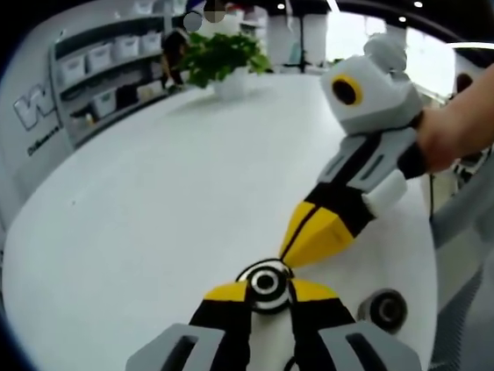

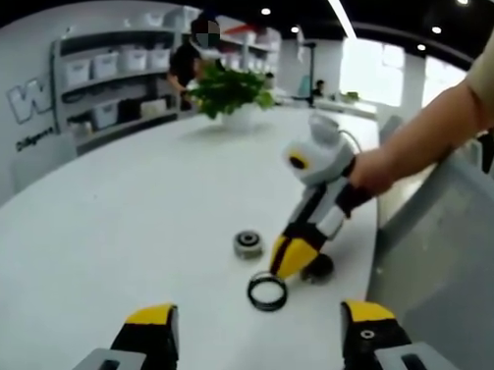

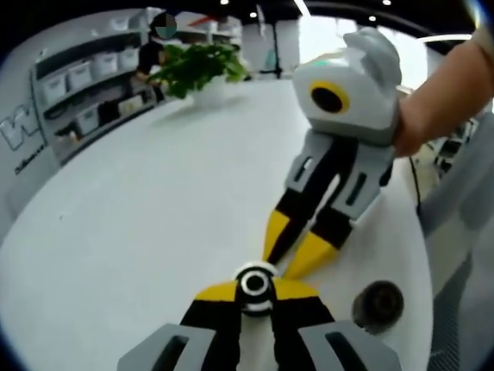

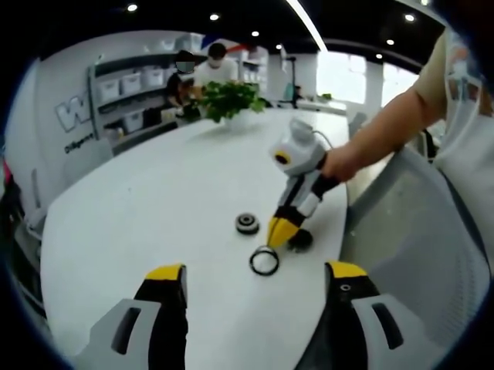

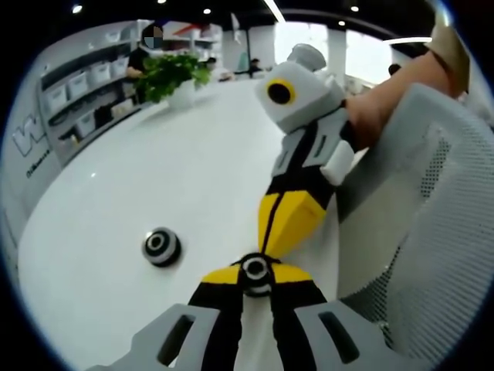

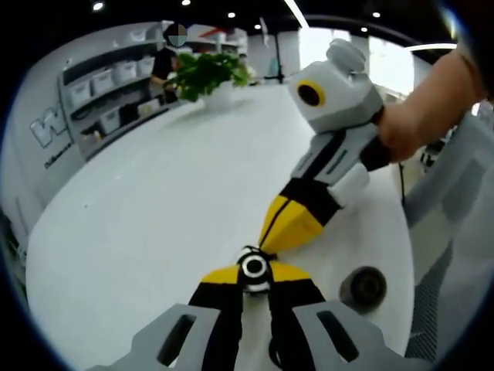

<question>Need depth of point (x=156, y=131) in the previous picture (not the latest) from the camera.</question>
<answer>roughly 0.445 m</answer>
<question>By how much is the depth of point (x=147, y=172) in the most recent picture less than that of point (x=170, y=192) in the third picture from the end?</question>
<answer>0.103 m</answer>
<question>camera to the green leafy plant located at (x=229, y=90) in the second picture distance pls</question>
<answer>roughly 0.779 m</answer>
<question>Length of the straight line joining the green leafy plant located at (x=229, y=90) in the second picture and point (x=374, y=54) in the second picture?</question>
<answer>roughly 5.137 m</answer>
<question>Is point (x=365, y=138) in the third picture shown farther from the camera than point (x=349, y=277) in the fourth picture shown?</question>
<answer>yes</answer>
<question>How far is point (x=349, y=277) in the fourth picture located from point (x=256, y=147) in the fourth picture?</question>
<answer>roughly 0.614 m</answer>
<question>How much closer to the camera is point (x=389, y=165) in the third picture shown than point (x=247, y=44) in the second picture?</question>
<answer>2.878 m</answer>
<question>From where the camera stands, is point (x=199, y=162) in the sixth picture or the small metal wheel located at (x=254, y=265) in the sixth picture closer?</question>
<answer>the small metal wheel located at (x=254, y=265) in the sixth picture</answer>
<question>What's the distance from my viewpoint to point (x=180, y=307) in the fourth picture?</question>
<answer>roughly 0.070 m</answer>
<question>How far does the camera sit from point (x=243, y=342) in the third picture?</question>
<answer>roughly 0.095 m</answer>
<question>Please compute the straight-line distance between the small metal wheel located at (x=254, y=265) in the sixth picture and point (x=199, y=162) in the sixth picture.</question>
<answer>roughly 0.236 m</answer>
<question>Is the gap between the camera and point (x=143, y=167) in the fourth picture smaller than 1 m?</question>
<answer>yes</answer>
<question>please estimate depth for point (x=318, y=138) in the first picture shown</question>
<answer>roughly 0.341 m</answer>
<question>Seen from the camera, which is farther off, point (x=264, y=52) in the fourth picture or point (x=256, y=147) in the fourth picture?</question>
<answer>point (x=264, y=52) in the fourth picture</answer>
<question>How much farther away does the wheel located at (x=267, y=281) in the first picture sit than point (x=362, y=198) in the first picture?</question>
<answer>roughly 0.029 m</answer>
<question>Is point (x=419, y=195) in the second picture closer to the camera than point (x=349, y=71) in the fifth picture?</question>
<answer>yes</answer>
